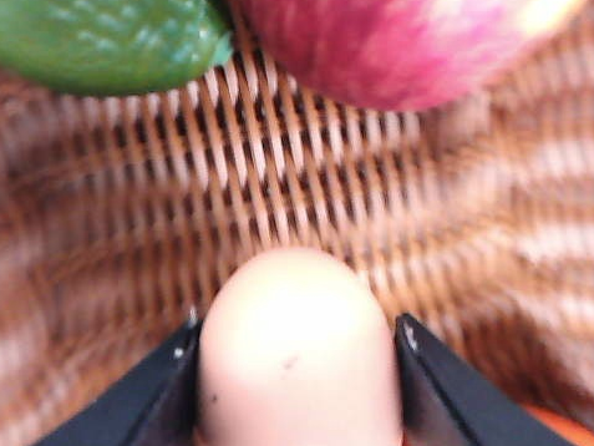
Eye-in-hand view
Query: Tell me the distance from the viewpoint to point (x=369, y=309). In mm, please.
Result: 111 mm
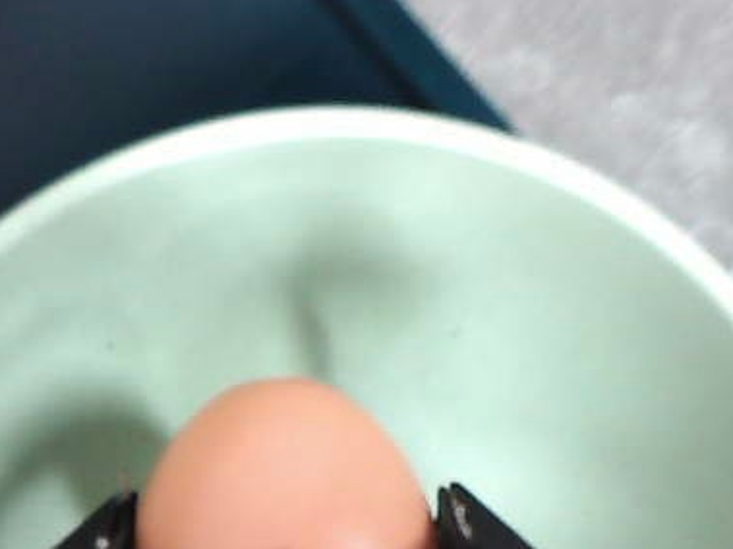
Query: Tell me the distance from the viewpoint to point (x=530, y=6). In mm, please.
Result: 192 mm
